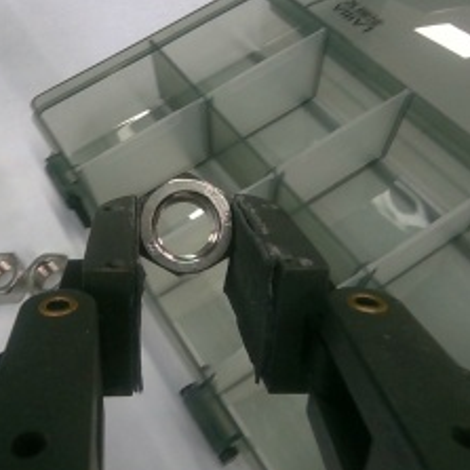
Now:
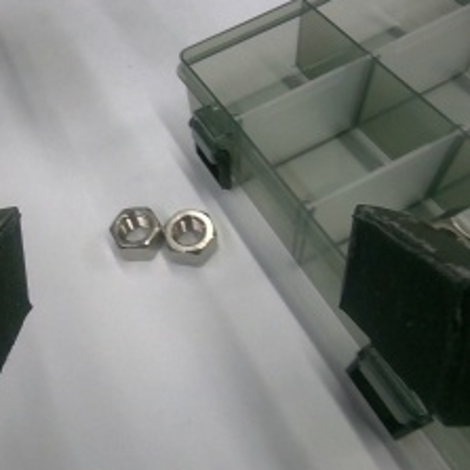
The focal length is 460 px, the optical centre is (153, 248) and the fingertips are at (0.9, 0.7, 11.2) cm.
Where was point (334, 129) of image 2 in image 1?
[191, 161]
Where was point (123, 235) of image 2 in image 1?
out of view
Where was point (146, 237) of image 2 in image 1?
[10, 282]
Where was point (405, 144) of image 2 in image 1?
[247, 177]
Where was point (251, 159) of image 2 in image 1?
[95, 206]
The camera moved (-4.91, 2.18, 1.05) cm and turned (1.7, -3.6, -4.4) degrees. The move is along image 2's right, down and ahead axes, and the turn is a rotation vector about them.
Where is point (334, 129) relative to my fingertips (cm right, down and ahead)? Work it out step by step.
In image 1: (191, 161)
Lens distortion: small
Corrected for the turn = (191, 161) rotated by (-1.7, 3.6, 4.4) degrees = (226, 179)
Shift in x = 226 - 334 = -108 px
Pixels from centre = 226 - 153 = 73 px
Depth = (focal length * move right - pixels from centre * move ahead) / shift = (460 * (-4.91) - 73 * 1.05) / (-108) = (-2258.6 - 76.65) / (-108) = -2335.25 / (-108) = 21.6 cm
Right of the camera = (x - centre x) * depth / focal length = (334 - 153) * 21.6 / 460 = 8.5 cm
Down from the camera = (y - centre y) * depth / focal length = (129 - 248) * 21.6 / 460 = -5.6 cm
Offset = (right, down, depth) - fingertips = (8.5, -5.6, 21.6) - (0.9, 0.7, 11.2) = (7.6, -6.3, 10.4) cm
Would the fingertips close on that exact spot? no
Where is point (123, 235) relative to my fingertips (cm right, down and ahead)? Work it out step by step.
In image 1: out of view, so can't triangulate
Depth by eye: about 20.0 cm
Right of the camera = (x - centre x) * depth / focal length = (123 - 153) * 20.0 / 460 = -1.3 cm
Down from the camera = (y - centre y) * depth / focal length = (235 - 248) * 20.0 / 460 = -0.6 cm
Offset = (right, down, depth) - fingertips = (-1.3, -0.6, 20.0) - (0.9, 0.7, 11.2) = (-2.2, -1.3, 8.8) cm
Would the fingertips close on that exact spot? no
